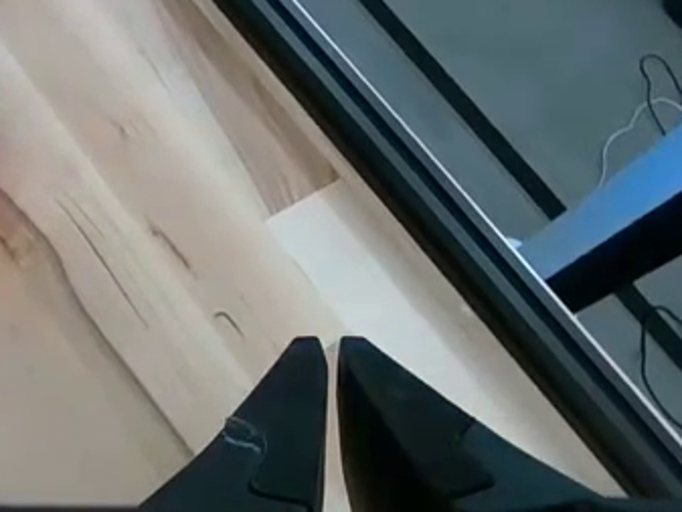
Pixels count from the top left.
is the surface at [565, 65] behind the surface at [197, 152] depth-wise
(yes/no)
Yes.
Tell me the distance from the viewpoint to the surface at [527, 355]. Answer in cm.
26.9
What's the distance to the surface at [37, 49] from the camera position, in cm?
25.4
